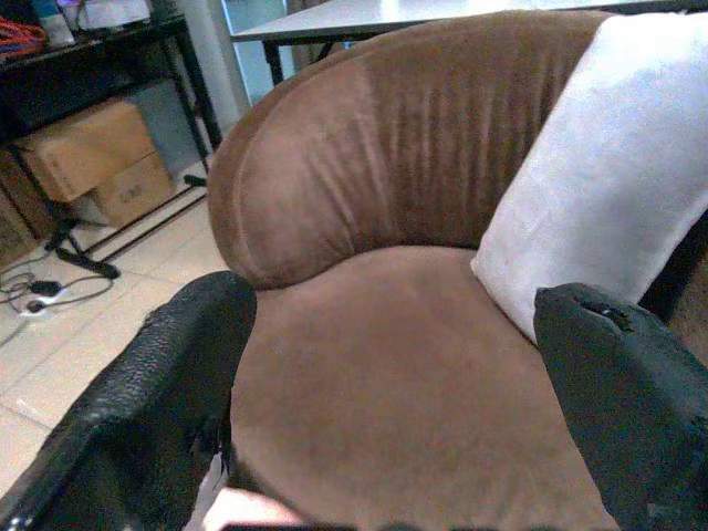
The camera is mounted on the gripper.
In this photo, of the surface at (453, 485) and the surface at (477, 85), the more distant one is the surface at (477, 85).
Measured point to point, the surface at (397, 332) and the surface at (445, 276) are 16 centimetres apart.
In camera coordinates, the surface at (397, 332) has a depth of 65 centimetres.
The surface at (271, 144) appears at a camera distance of 74 centimetres.
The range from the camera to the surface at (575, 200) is 51 centimetres.
